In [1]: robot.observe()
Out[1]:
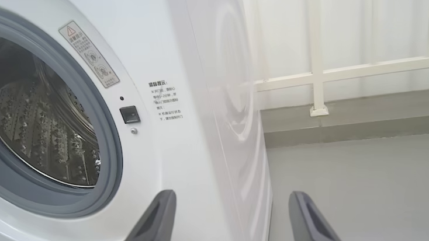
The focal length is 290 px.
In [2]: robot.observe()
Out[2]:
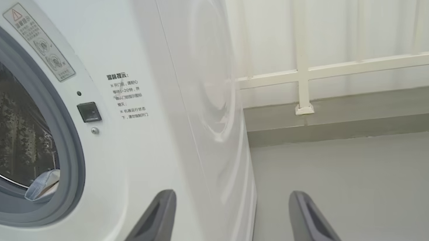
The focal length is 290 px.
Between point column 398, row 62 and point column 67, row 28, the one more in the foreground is point column 67, row 28.
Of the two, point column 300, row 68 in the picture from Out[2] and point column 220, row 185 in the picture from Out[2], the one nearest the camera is point column 220, row 185 in the picture from Out[2].
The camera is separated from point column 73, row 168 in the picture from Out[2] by 37 cm.
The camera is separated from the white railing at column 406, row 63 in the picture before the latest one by 111 cm.
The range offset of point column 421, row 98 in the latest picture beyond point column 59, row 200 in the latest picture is 71 cm.
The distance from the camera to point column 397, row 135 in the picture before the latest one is 106 cm.
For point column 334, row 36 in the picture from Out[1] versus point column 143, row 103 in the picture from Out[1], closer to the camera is point column 143, row 103 in the picture from Out[1].
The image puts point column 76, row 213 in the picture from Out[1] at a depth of 48 cm.
